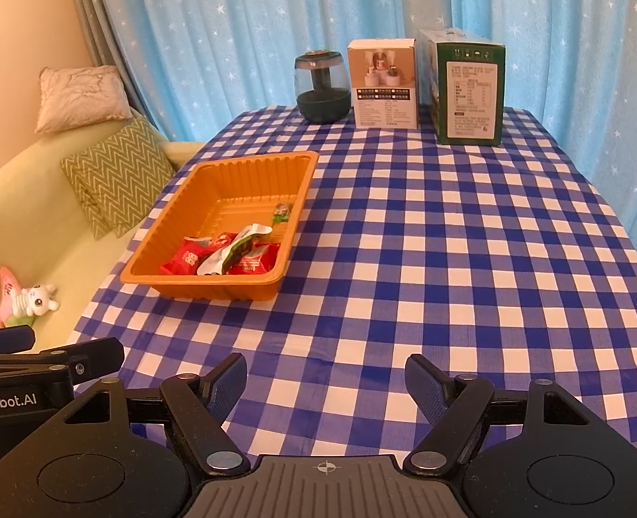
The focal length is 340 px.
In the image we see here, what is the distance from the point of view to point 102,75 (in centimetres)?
118.7

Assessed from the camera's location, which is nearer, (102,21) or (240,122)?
(240,122)

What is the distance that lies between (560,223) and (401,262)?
0.852ft

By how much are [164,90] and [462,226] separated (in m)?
1.438

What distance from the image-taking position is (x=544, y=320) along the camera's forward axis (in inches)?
12.48

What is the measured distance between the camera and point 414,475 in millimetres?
52

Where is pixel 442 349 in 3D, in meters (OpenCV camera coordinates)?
(0.122, 0.088, 0.321)

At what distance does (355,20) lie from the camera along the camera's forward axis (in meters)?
0.819

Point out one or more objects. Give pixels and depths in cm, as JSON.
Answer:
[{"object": "snacks", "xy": [229, 254], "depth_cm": 41.3}]

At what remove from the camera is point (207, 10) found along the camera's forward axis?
36.66 inches

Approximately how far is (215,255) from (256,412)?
0.213 meters

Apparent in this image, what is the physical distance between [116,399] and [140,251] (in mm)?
391

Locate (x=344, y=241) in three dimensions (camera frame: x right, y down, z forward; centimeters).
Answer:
(3.5, -2.3, 45.9)

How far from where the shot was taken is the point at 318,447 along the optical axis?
0.270m

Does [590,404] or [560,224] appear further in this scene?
[560,224]

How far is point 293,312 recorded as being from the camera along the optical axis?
38.8 centimetres

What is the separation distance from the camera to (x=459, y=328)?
0.334 metres

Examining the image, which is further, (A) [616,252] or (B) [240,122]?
(B) [240,122]
